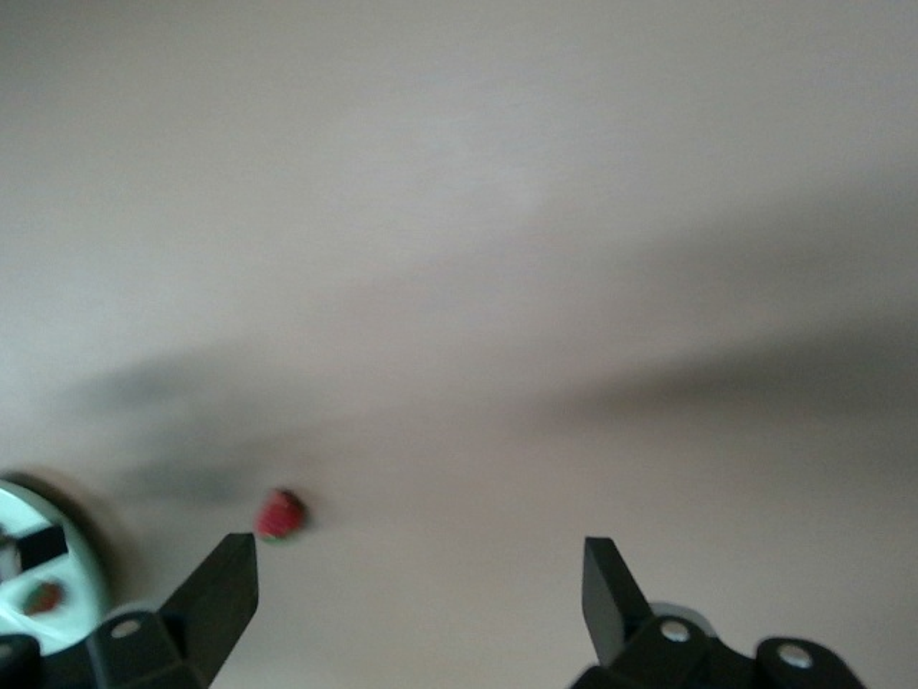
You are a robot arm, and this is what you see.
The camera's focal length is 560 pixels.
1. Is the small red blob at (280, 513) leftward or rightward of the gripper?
left
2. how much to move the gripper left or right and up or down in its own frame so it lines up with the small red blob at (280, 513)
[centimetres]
11.9 to the left and 8.8 down
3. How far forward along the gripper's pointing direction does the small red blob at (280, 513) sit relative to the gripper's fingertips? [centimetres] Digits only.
23.0
